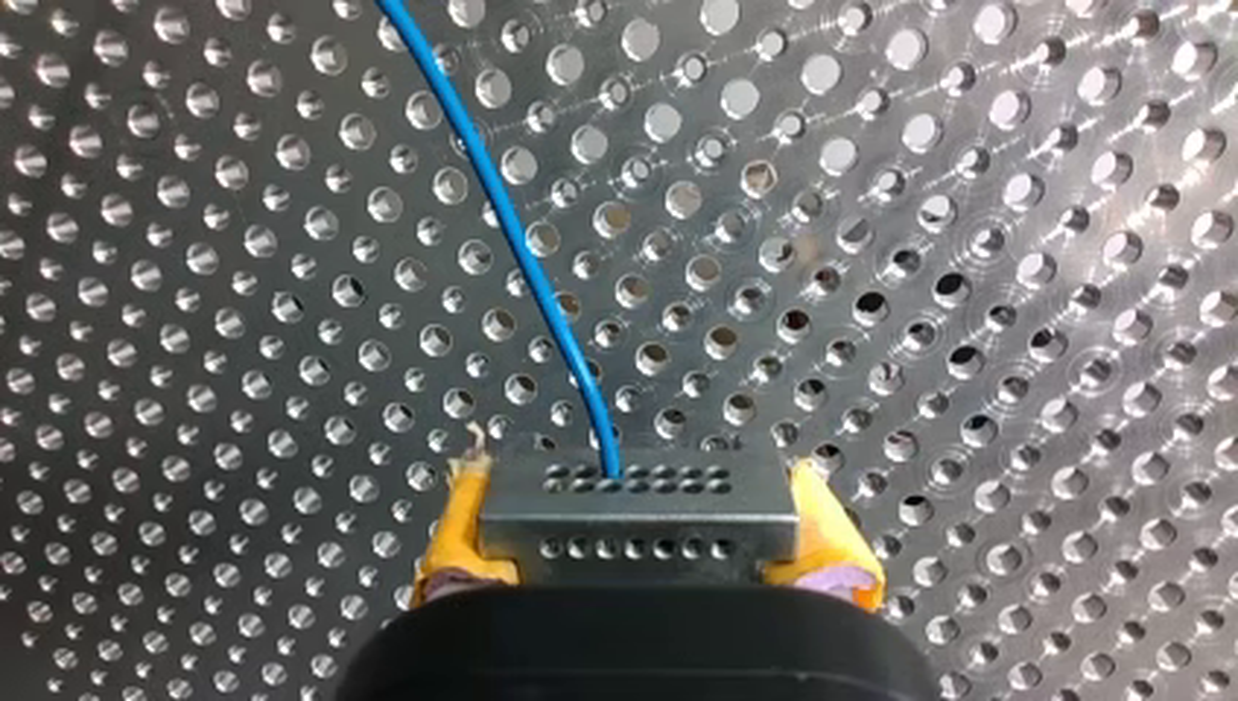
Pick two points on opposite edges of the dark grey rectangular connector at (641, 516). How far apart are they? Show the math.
Real size ≈ 4.0 cm
Edge pixels: (483, 516), (795, 516)
Apparent size = 795 − 483 = 312 px
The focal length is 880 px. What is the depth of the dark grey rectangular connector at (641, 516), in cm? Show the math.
Distance from the camera = focal length × real size ÷ apparent size = 880 × 4.0 ÷ 312 = 11.3 cm
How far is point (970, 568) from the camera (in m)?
0.251
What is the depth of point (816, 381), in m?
0.243
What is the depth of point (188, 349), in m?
0.268
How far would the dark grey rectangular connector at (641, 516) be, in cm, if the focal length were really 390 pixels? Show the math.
Distance from the camera = focal length × real size ÷ apparent size = 390 × 4.0 ÷ 312 = 5.0 cm
